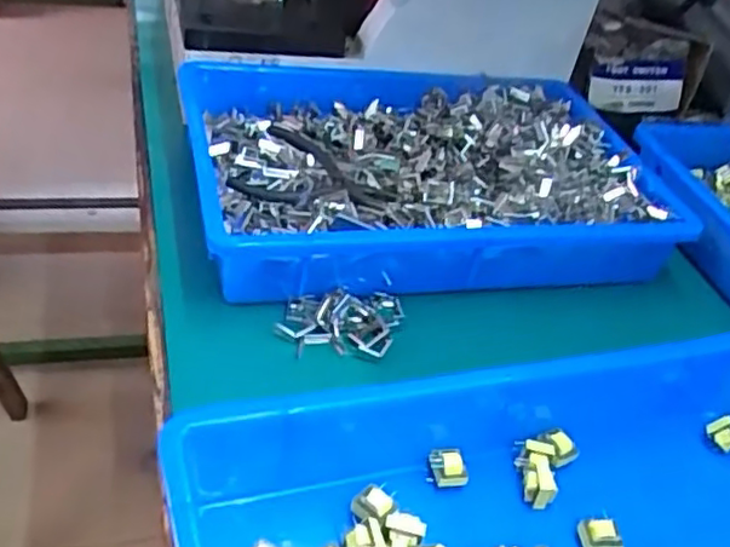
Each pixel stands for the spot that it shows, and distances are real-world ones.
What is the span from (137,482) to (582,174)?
0.877 meters

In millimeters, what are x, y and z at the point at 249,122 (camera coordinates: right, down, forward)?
(-95, -124, 625)

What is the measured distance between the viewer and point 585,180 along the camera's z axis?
59.3cm

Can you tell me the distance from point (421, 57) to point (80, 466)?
2.834 ft

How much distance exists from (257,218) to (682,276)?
0.344 metres

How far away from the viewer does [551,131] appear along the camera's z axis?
634mm

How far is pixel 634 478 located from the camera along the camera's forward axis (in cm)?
43.4

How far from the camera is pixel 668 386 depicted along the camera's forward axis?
18.70 inches

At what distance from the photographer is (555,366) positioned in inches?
16.36

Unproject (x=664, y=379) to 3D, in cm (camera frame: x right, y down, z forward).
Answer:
(18.9, 6.7, 47.5)

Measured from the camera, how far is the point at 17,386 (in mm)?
1241

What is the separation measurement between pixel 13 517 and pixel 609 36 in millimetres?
997

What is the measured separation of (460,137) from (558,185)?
11.4 centimetres

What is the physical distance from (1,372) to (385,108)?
81.8 centimetres

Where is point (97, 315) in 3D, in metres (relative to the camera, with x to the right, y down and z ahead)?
(-0.535, 0.084, 1.516)

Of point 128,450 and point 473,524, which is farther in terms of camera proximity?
point 128,450

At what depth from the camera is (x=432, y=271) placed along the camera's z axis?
0.518 meters

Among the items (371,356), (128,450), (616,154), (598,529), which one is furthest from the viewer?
(128,450)

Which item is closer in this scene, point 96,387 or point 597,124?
point 597,124

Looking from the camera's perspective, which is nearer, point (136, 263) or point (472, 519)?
point (472, 519)

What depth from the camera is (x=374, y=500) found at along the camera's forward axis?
0.383m

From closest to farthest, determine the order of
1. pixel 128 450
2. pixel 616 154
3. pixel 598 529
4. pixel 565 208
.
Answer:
1. pixel 598 529
2. pixel 565 208
3. pixel 616 154
4. pixel 128 450

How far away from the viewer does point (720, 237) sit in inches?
22.96
